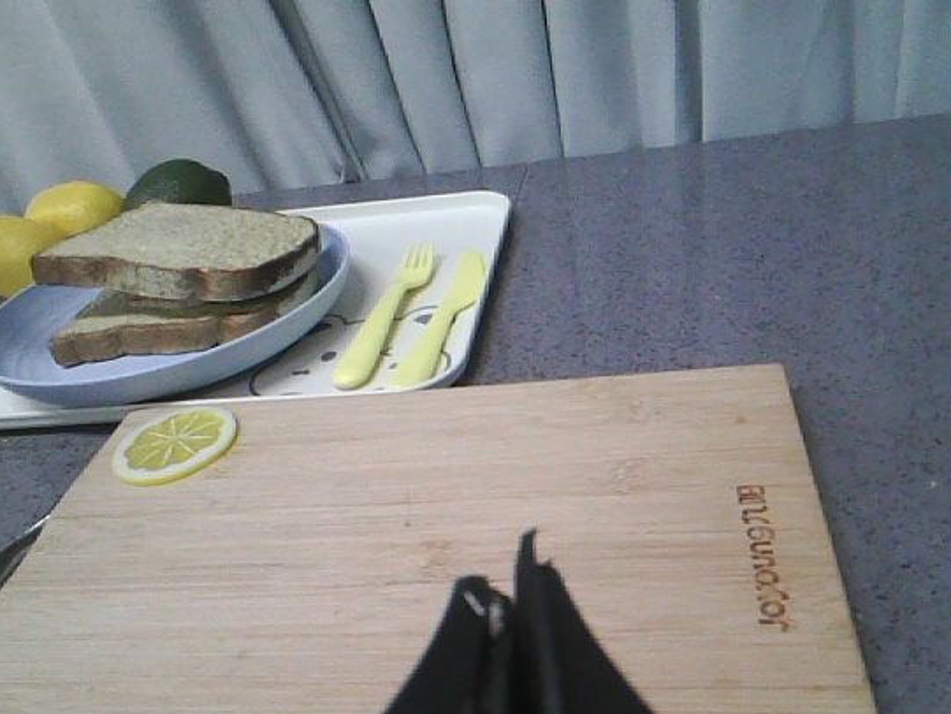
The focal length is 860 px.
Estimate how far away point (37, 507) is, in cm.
42.4
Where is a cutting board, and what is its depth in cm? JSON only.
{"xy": [201, 637], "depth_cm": 31.5}
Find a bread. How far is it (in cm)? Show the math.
Location: (166, 250)
Opposite edges: (52, 246), (314, 261)
Span in pixels = √((314 − 52)² + (261 − 246)²) = 262 px
Actual span ≈ 15.0 cm
Distance from the camera = focal length × actual span ÷ span in pixels = 860 × 15.0 ÷ 262 = 49.2 cm
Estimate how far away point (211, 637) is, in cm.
31.5
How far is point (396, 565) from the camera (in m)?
0.329
